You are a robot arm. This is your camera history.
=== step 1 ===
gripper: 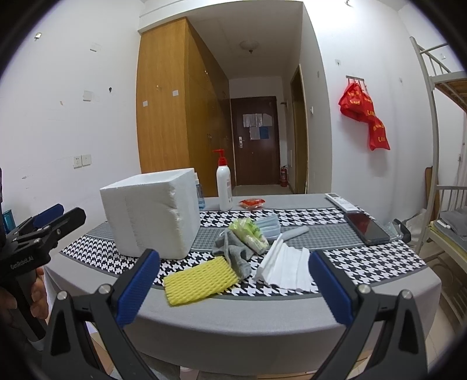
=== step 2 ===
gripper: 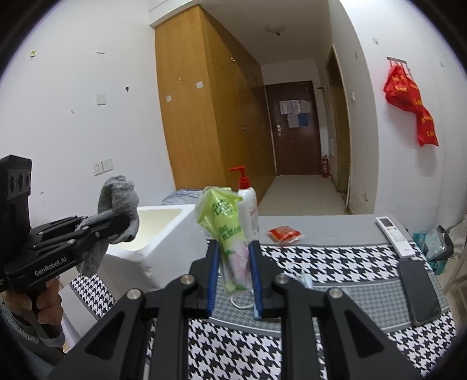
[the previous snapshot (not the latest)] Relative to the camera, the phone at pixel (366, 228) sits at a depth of 35.2 cm.
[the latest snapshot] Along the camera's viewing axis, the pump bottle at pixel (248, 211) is 42.0 cm out.
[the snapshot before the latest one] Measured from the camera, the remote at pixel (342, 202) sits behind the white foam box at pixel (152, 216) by 21.7 cm.
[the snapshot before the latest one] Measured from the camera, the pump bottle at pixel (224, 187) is 56.3 cm away.
